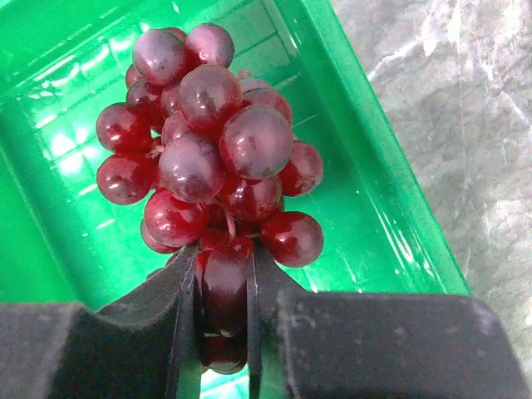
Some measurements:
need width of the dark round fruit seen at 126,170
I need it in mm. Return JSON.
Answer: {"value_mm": 20}
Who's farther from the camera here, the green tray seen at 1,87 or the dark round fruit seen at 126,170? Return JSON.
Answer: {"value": "green tray"}
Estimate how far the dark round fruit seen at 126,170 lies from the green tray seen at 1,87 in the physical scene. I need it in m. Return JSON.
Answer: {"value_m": 0.182}
